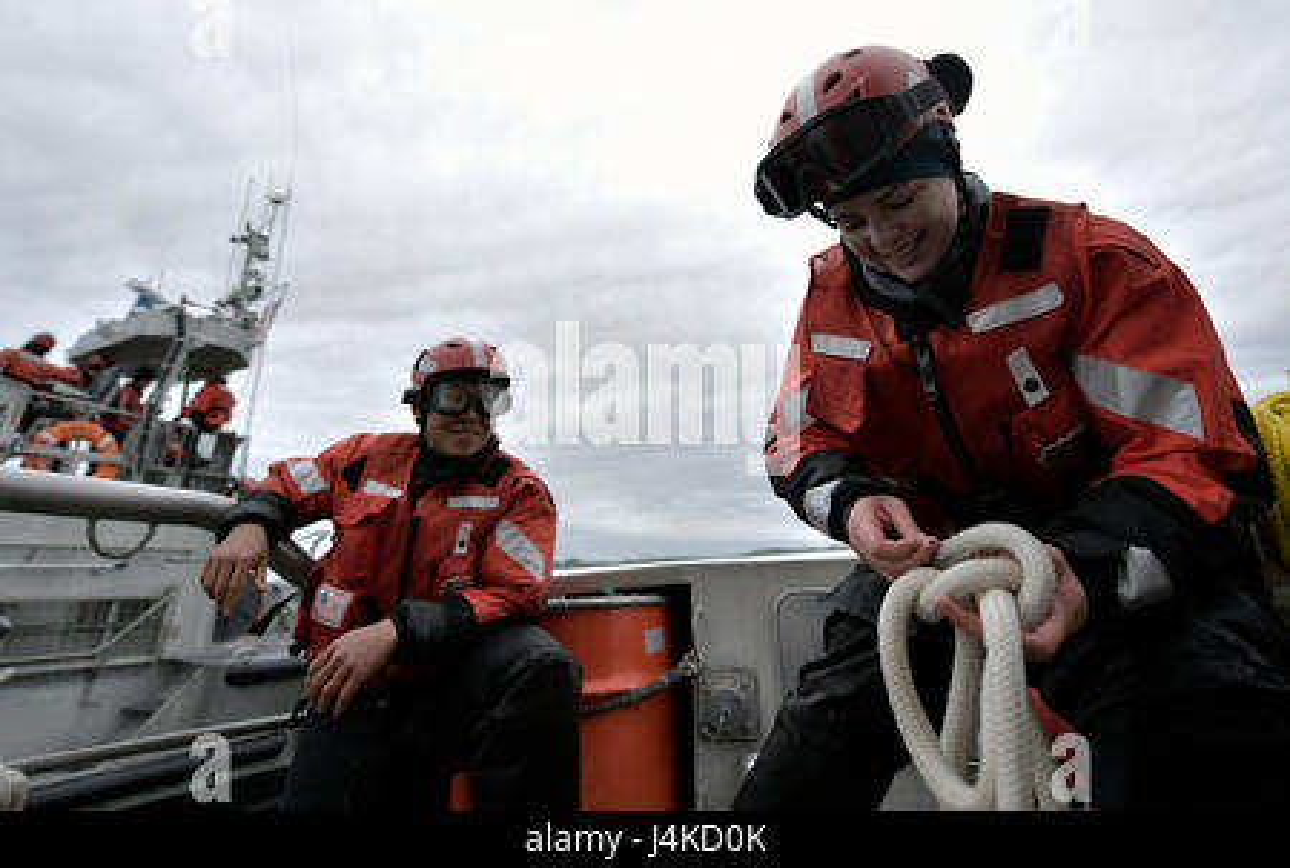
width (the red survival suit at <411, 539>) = 0.7 m
